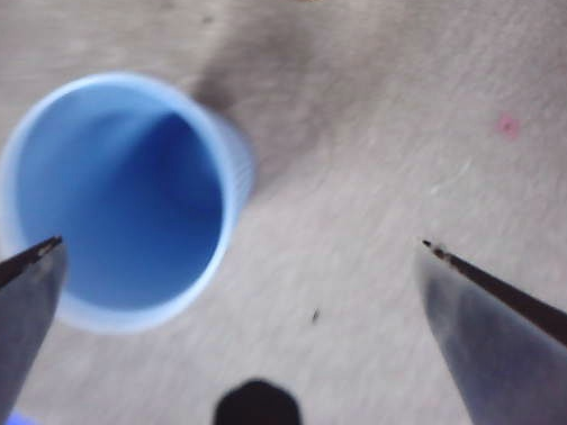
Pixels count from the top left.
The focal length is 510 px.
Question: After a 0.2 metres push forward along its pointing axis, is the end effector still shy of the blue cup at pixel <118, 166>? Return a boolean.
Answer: false

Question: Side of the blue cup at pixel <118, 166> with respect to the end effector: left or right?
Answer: left

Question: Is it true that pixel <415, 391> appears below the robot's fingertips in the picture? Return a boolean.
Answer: true

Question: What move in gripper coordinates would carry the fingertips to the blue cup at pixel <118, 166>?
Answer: left 0.064 metres; down 0.021 metres; forward 0.119 metres

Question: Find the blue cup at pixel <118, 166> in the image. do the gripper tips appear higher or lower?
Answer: lower

